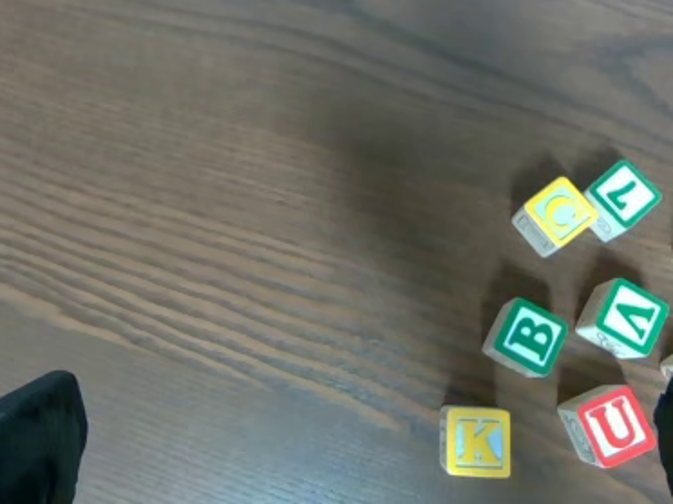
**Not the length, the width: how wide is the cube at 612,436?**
Approx. 3.7 cm.

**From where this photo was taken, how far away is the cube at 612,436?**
Approx. 27.8 cm.

